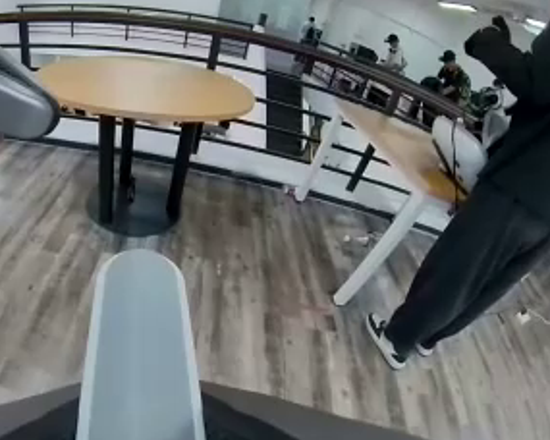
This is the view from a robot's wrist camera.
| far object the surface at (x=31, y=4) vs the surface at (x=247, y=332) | surface at (x=31, y=4) |
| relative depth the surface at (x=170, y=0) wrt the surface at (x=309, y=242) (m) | 3.81 |
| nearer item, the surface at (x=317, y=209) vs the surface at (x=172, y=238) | surface at (x=172, y=238) |
